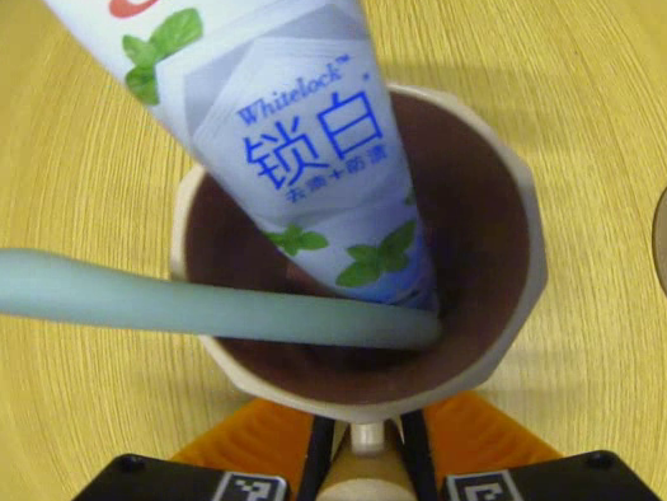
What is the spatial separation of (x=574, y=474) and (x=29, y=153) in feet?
1.360

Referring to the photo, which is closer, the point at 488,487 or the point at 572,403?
the point at 488,487

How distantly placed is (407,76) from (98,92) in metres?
0.256

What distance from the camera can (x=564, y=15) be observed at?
9.64 inches

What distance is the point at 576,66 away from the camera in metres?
0.235

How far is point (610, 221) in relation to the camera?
213 millimetres

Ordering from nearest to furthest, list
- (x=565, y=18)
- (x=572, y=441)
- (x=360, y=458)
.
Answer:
1. (x=360, y=458)
2. (x=572, y=441)
3. (x=565, y=18)

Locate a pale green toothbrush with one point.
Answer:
(70, 298)

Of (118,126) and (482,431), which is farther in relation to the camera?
(118,126)

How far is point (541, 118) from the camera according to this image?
0.754ft

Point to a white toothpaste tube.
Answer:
(249, 46)

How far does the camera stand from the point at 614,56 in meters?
0.233

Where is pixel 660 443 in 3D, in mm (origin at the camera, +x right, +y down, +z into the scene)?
(216, 163, 181)

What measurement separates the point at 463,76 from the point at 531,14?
109mm

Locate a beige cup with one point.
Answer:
[511,248]

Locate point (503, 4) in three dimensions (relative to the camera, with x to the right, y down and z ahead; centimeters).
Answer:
(13.6, -22.4, 25.1)

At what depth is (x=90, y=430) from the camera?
0.228 metres

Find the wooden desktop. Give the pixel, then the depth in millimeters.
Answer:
[605,57], 234 millimeters

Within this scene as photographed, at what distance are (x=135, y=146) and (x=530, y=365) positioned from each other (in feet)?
1.010

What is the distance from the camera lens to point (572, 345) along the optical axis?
8.05 inches

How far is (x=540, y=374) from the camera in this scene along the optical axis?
0.671ft
